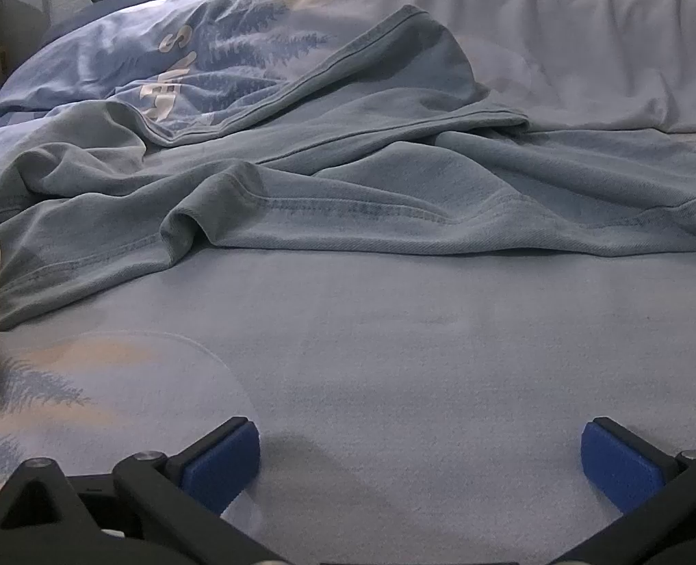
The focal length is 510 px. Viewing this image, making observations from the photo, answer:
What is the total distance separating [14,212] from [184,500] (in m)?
0.34

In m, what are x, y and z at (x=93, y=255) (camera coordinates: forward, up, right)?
(0.290, 0.018, -0.159)

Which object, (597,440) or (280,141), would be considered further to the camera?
(280,141)

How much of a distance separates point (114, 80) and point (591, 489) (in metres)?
0.89

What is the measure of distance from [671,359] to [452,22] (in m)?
0.62

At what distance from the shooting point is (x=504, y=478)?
5.27 inches

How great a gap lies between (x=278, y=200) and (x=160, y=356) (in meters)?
0.13

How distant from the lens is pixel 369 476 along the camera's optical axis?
141mm

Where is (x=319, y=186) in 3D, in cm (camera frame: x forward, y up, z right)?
(29.2, 5.5, -1.7)

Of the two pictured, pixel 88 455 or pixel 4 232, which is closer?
pixel 88 455

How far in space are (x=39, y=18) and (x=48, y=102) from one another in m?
0.67

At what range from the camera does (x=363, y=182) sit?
306mm

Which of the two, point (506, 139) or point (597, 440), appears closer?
point (597, 440)

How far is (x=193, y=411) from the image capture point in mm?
172

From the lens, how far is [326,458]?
0.15 metres

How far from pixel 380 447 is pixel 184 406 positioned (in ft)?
0.24

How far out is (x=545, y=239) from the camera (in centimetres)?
23.3

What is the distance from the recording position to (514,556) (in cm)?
11.2

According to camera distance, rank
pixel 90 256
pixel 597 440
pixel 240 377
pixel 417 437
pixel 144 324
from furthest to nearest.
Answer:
pixel 90 256 > pixel 144 324 > pixel 240 377 > pixel 417 437 > pixel 597 440

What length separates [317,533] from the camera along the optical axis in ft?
0.41

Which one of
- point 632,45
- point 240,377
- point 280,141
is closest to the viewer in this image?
point 240,377

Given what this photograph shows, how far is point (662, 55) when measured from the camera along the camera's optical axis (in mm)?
565

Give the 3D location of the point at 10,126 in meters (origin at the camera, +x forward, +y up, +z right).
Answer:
(0.706, 0.267, -0.586)
